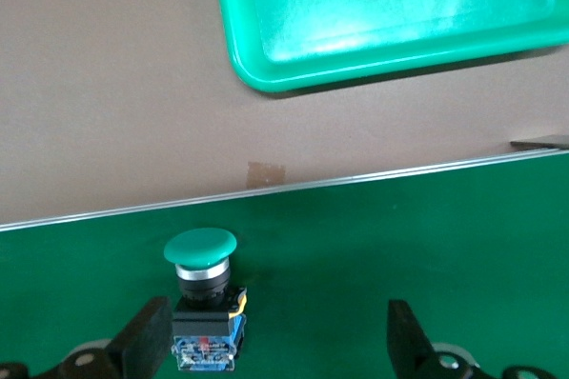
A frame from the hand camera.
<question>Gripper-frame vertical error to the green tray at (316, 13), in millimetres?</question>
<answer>Shift 165 millimetres up.</answer>
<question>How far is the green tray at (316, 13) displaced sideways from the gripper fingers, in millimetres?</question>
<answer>Close to 19 millimetres right.</answer>
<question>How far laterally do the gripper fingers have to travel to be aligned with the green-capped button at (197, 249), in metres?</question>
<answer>My estimate is 0.049 metres left.</answer>
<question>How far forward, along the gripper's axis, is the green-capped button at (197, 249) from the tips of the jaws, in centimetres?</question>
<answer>It's 4.2 centimetres.</answer>
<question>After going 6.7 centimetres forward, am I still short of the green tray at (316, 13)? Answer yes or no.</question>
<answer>Yes.</answer>
